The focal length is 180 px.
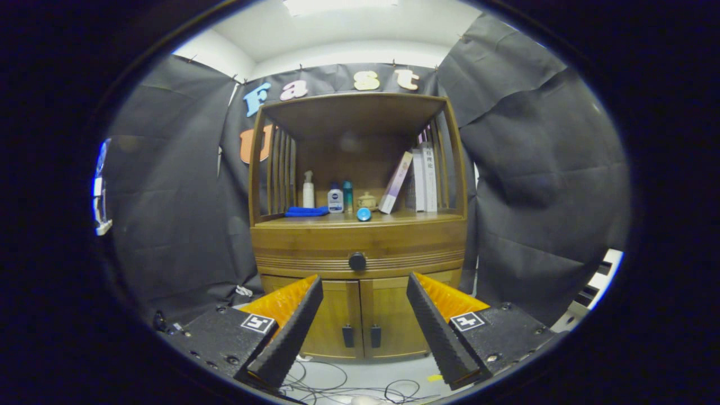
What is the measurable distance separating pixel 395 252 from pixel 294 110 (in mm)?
554

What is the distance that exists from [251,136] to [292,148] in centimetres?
65.9

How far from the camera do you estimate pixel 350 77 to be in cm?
120.2

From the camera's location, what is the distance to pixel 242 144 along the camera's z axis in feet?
3.34

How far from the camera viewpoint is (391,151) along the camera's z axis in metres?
0.77

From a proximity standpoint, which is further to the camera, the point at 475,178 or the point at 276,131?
the point at 475,178

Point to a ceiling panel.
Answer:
[337,5]

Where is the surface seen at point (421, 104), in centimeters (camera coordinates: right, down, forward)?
(17.4, -35.7, 46.0)

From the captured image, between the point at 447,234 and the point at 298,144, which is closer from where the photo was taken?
the point at 447,234

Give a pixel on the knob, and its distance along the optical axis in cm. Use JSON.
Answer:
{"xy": [357, 261], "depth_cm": 36.4}

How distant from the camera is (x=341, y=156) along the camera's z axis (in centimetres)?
76.9

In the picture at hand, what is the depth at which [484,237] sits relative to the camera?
86.8 cm

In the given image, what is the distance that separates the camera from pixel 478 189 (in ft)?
3.18

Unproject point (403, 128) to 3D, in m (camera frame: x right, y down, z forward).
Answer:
(0.156, -0.356, 0.662)

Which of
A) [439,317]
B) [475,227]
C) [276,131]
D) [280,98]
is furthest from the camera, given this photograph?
[280,98]

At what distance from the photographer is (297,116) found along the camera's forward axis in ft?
1.67

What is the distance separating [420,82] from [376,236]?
170.5 cm

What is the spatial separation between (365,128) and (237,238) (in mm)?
1174

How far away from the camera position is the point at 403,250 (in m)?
0.40

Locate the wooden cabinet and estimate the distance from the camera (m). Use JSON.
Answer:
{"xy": [358, 236], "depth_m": 0.402}
